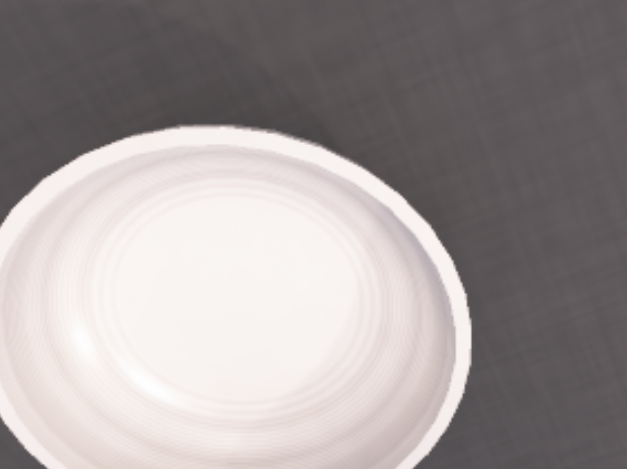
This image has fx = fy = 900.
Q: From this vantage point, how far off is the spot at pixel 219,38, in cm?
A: Its depth is about 16.9 centimeters.
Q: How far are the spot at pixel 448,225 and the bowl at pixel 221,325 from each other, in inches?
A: It comes to 2.0 inches.
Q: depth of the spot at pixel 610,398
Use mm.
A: Roughly 205 millimeters.
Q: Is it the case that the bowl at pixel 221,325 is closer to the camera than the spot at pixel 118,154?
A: Nope
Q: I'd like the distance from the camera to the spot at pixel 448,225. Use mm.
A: The spot at pixel 448,225 sits about 185 millimeters away.
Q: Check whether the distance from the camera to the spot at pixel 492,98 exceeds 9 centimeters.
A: Yep
